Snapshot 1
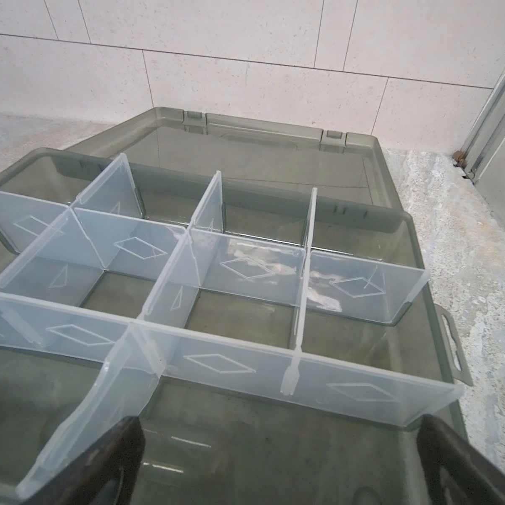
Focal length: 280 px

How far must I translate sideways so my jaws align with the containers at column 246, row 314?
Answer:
21 mm to the left.
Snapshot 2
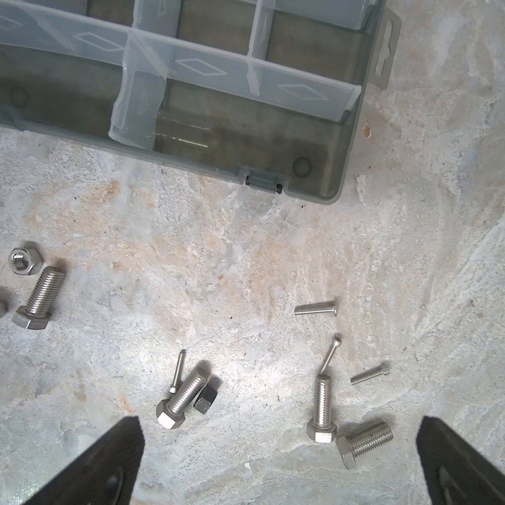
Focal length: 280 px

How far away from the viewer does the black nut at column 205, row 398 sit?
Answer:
About 245 mm.
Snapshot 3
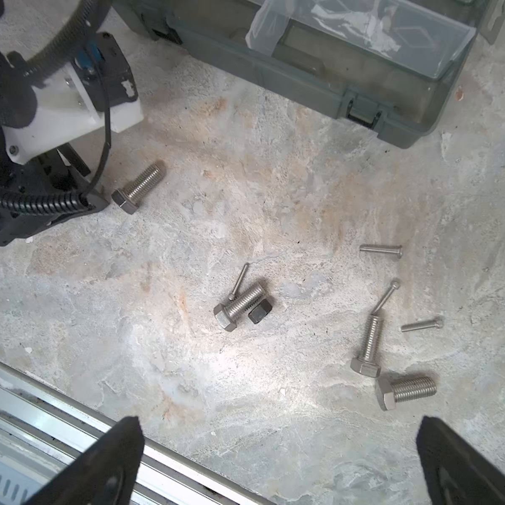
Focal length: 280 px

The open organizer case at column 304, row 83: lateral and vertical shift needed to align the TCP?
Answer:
23 mm to the right, 111 mm up.
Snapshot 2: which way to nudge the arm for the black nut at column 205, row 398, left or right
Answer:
Left.
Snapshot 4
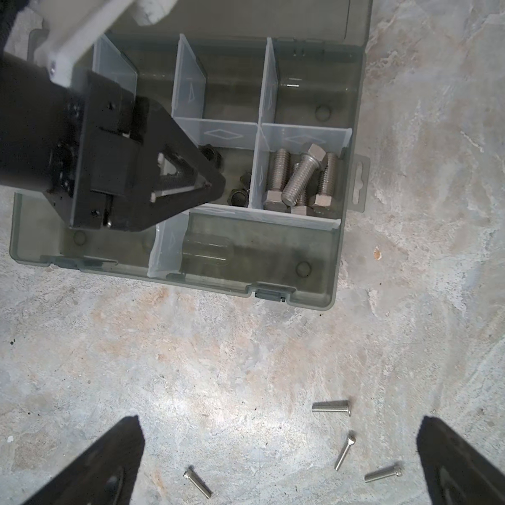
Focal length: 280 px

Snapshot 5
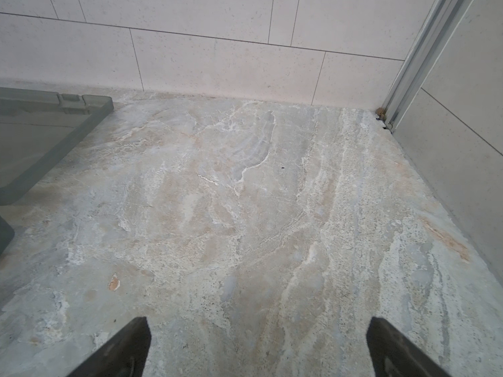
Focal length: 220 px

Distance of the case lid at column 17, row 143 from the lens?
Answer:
About 252 mm.
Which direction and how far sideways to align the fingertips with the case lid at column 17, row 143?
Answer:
266 mm to the left.
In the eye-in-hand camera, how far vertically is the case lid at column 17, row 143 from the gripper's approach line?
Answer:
31 mm up.
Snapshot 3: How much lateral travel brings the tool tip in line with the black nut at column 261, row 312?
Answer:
13 mm to the left.
